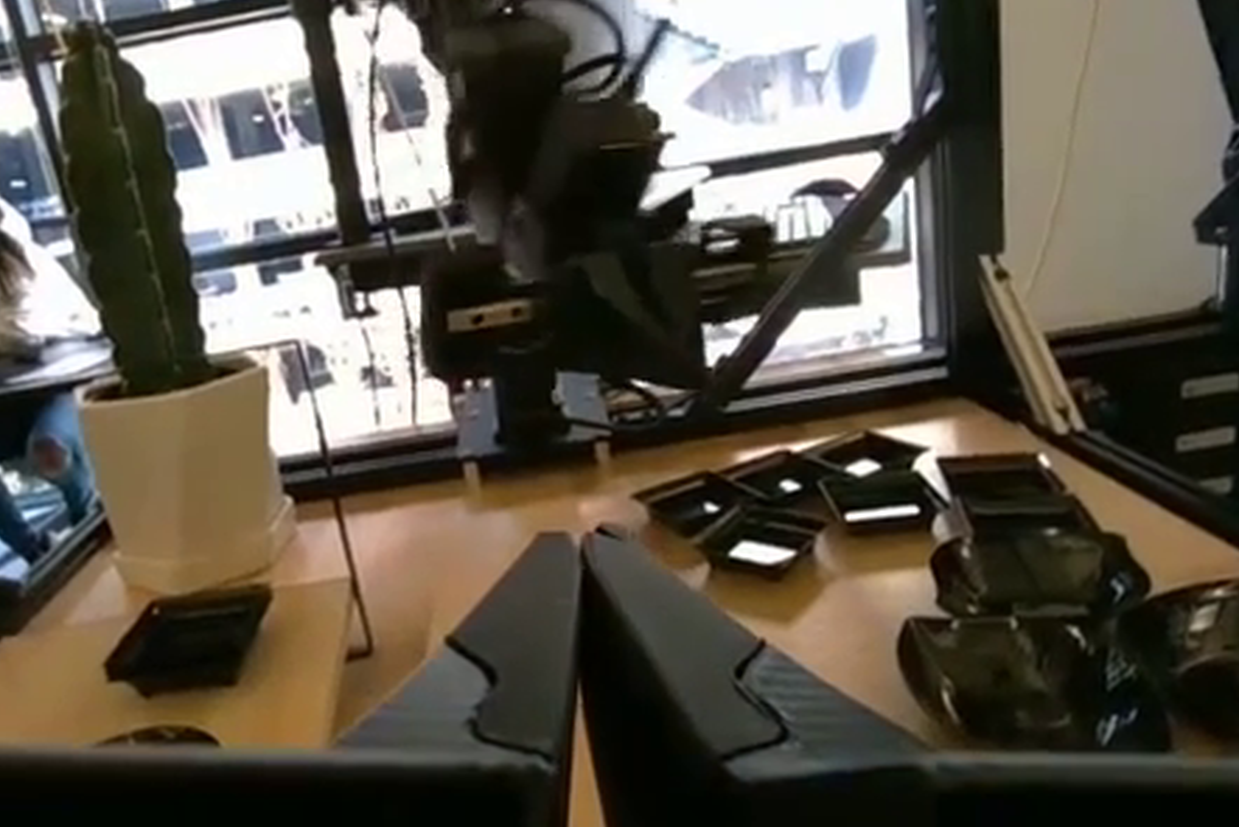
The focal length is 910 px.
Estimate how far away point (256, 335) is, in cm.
334.9
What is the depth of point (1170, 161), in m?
2.470
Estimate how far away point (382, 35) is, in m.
1.284
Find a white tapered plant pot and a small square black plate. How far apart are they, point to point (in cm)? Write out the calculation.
White tapered plant pot: pixel (197, 508), depth ~ 61.5 cm
Small square black plate: pixel (884, 503), depth ~ 56.2 cm
Offset in the image plane ~ 44.3 cm
Depth offset = 61.5 - 56.2 = 5.3 cm
Total distance = sqrt(offset in the image plane**2 + depth offset**2) = sqrt(44.3**2 + 5.3**2) = 44.6 cm
